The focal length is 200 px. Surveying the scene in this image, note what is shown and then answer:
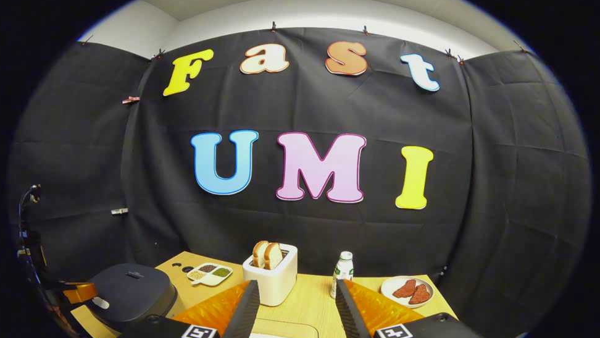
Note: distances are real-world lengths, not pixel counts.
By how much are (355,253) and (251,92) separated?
36.96 inches

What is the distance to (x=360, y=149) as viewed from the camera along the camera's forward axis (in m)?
0.79

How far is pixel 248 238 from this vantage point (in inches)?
31.75

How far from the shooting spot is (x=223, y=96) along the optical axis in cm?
84.7

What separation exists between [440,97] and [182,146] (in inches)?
52.11

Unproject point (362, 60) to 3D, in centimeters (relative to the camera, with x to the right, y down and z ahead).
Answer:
(30.9, -62.9, 82.9)

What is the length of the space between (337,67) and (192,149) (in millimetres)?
815

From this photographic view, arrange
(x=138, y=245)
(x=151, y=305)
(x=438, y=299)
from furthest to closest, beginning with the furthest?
1. (x=138, y=245)
2. (x=438, y=299)
3. (x=151, y=305)

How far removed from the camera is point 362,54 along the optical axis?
0.83m

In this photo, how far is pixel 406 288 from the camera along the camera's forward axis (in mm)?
514

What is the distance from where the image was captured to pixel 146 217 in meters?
0.77

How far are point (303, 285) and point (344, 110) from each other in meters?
0.81

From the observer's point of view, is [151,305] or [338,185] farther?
[338,185]

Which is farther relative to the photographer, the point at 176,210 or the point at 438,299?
the point at 176,210

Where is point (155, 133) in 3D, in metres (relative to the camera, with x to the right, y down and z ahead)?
(-0.755, -0.246, 0.838)

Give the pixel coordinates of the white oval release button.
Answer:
(100,303)

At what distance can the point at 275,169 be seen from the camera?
0.81 metres

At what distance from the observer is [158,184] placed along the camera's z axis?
2.630ft
